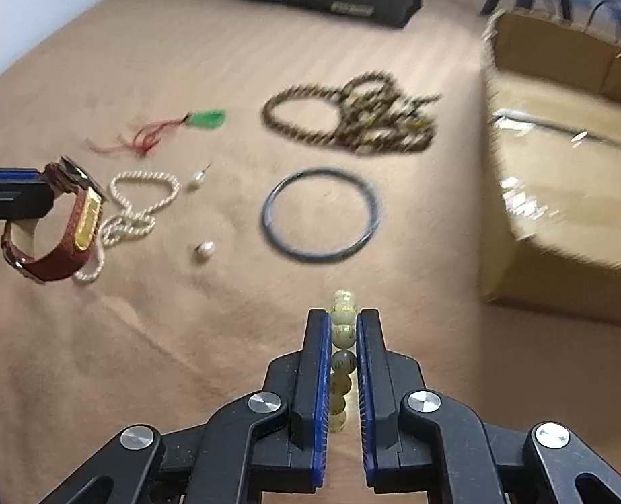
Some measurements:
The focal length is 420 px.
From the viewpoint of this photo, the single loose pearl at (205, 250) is 24 cm away.
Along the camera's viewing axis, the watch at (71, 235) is 15 cm out.
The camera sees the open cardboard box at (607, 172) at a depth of 25 cm.
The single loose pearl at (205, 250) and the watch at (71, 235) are 10 cm apart.
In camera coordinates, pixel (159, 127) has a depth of 32 cm.
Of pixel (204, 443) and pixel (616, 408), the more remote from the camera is pixel (616, 408).
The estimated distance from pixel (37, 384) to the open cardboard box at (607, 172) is 42 cm.
